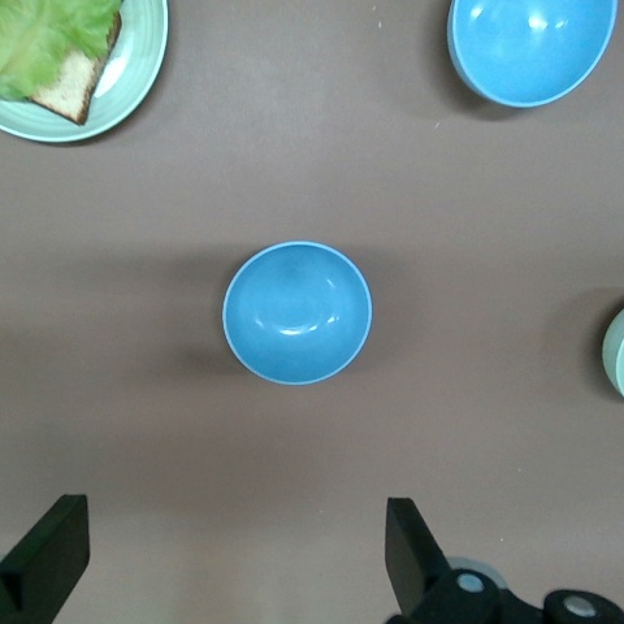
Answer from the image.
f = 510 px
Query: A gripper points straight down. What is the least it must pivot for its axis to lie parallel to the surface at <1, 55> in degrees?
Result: 74
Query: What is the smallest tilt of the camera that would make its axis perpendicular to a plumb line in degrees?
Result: 71
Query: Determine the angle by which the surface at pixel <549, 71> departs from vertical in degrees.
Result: 46
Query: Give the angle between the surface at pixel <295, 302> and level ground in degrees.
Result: 2
